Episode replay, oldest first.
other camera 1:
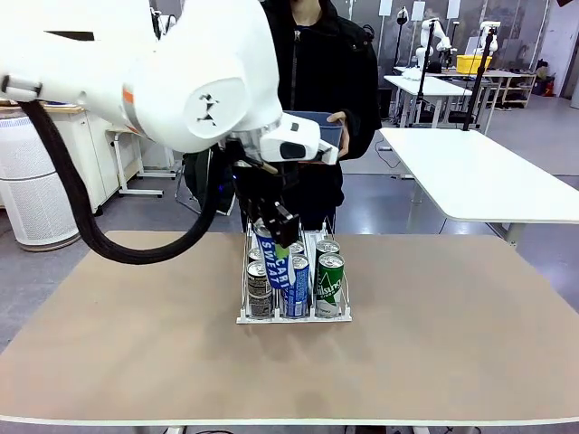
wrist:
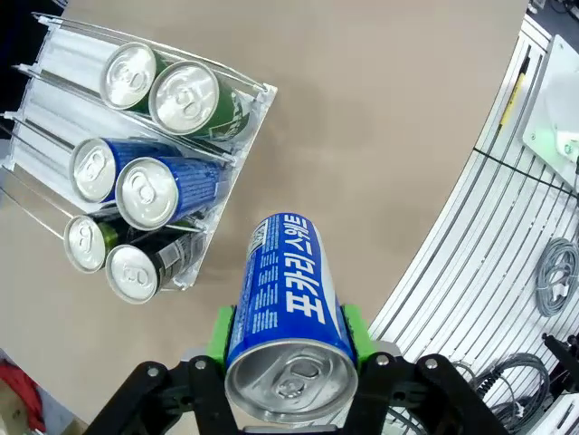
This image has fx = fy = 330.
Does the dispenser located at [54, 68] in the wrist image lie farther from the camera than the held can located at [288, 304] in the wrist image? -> yes
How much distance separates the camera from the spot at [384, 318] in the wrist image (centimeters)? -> 51.1
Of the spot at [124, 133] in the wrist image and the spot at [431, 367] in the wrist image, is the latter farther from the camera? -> no
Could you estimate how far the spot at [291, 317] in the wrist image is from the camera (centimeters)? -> 10.8
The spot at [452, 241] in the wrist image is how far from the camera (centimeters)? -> 48.0
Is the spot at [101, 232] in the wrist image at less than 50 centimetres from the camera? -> yes
